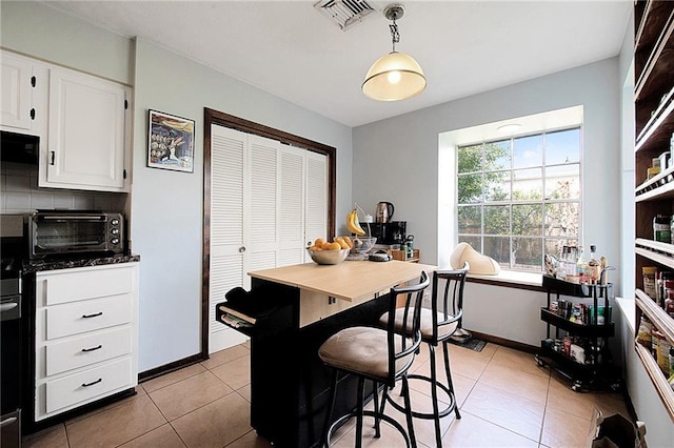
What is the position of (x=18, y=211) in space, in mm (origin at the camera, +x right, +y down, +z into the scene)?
(-2249, -85, 2035)

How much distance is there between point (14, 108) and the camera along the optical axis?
179 cm

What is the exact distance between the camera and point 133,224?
2.20m

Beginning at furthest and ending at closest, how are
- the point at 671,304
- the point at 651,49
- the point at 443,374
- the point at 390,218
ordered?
the point at 390,218 → the point at 443,374 → the point at 651,49 → the point at 671,304

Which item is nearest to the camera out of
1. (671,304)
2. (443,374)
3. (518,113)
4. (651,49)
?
(671,304)

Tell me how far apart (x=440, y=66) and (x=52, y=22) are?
9.56 feet

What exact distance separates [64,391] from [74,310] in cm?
49

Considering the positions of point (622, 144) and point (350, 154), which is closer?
point (622, 144)

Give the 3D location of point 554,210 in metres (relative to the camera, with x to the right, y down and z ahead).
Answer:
(2.26, -0.14, 3.00)

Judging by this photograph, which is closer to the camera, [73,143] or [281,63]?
[73,143]

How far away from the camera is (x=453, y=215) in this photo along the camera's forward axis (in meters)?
3.71

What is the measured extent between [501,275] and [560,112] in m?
1.70

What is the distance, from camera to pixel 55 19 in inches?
76.2

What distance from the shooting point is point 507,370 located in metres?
2.45

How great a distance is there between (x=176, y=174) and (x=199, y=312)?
1239mm

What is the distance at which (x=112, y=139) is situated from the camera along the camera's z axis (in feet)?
7.16

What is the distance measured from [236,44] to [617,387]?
3915 mm

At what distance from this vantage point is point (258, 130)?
122 inches

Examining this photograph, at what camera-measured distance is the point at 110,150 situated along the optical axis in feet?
7.13

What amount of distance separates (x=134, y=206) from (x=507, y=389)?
124 inches

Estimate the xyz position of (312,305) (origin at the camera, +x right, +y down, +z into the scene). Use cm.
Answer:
(-13, 41, 146)

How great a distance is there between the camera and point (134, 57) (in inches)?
87.7

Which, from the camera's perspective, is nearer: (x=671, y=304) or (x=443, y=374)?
(x=671, y=304)
